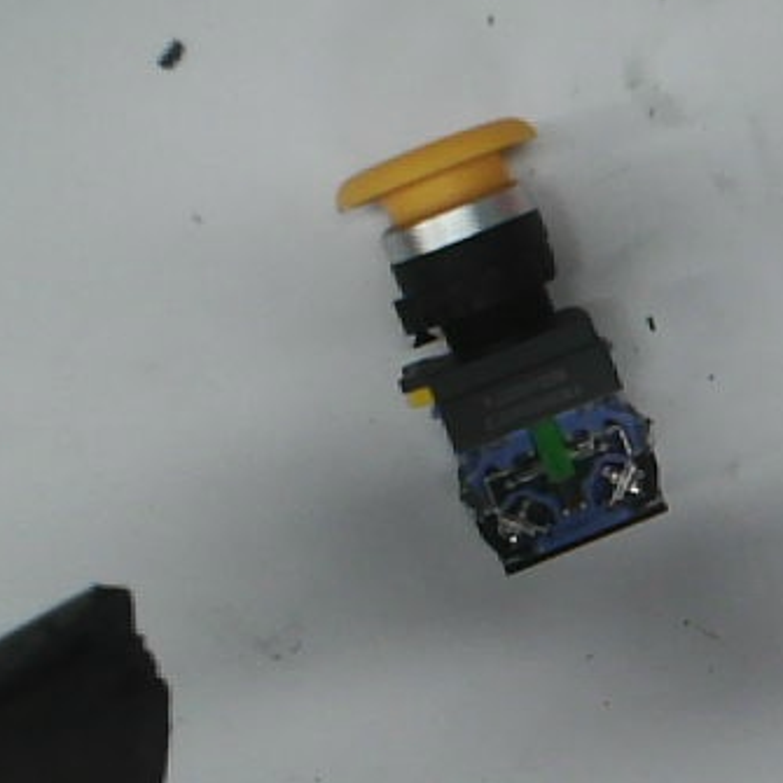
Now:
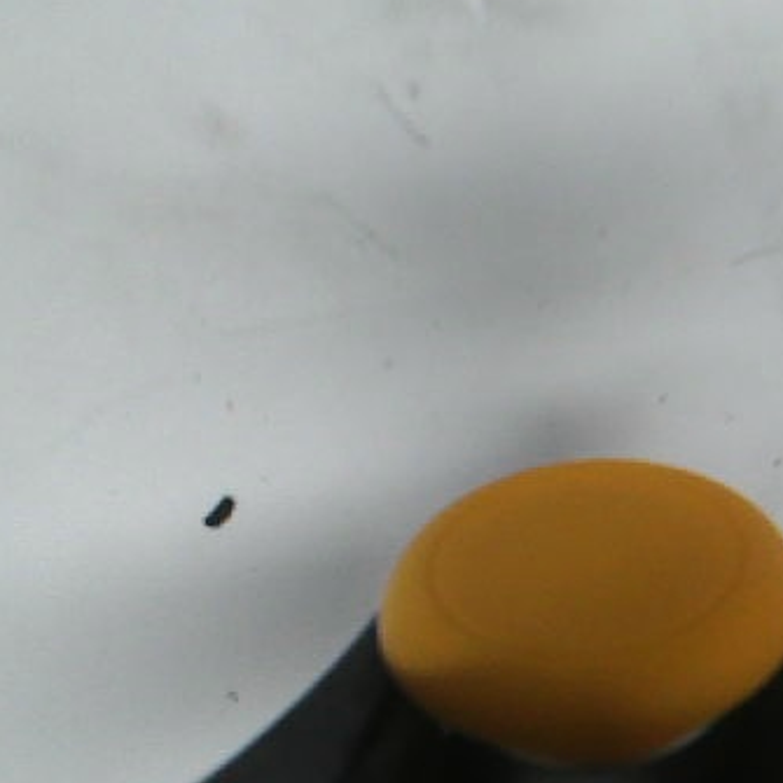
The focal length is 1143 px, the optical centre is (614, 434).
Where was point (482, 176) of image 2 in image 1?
out of view
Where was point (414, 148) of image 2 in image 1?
out of view
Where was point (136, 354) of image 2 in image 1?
out of view
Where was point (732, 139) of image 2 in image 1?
out of view
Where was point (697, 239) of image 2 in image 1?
out of view
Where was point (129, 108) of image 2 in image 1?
out of view
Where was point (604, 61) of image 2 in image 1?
out of view
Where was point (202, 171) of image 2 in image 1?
out of view
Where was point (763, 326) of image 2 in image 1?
out of view
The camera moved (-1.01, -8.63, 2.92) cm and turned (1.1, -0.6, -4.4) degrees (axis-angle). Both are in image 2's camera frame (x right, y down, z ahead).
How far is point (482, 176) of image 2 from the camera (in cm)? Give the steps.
Same point in image 1: out of view, so can't triangulate
Estimated depth ≈ 18.0 cm
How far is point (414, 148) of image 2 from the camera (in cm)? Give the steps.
Same point in image 1: out of view, so can't triangulate
Estimated depth ≈ 17.9 cm
